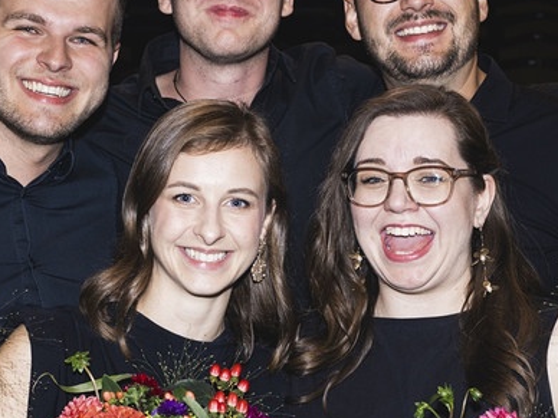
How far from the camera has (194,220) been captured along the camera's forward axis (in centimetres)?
284

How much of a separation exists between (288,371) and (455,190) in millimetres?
510

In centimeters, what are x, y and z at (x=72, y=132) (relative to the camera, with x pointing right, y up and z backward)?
(-49, 18, -331)

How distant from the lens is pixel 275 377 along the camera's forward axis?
292 cm

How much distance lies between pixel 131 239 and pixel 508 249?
79cm

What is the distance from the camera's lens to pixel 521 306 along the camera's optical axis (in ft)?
9.47

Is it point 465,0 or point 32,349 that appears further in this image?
point 465,0

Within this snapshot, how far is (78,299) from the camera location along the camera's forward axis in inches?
125

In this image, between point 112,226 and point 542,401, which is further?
point 112,226

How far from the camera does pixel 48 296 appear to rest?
3178 millimetres

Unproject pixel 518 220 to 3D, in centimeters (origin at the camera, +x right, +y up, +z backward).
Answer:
(58, -3, -341)

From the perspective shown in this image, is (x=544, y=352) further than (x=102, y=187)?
No

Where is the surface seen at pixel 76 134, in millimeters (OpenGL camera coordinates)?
(-505, 187, -3512)

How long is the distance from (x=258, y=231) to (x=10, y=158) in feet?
2.31

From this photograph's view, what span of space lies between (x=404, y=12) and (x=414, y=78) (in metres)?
0.17

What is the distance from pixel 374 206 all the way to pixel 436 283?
8.1 inches

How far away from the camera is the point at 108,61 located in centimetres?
328

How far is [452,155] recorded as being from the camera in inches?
115

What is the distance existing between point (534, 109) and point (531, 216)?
286 millimetres

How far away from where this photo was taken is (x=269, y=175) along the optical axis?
2.94 metres

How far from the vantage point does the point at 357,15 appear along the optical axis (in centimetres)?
361
